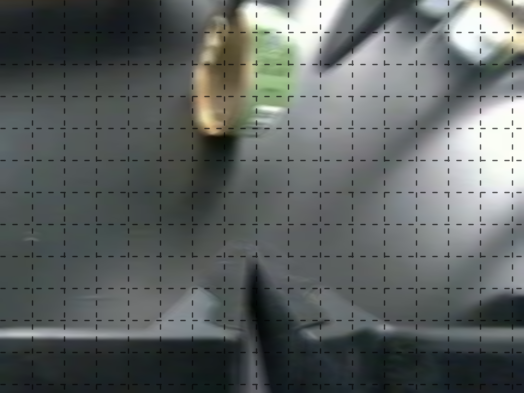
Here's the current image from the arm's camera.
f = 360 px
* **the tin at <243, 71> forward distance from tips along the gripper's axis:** 4.8 inches.
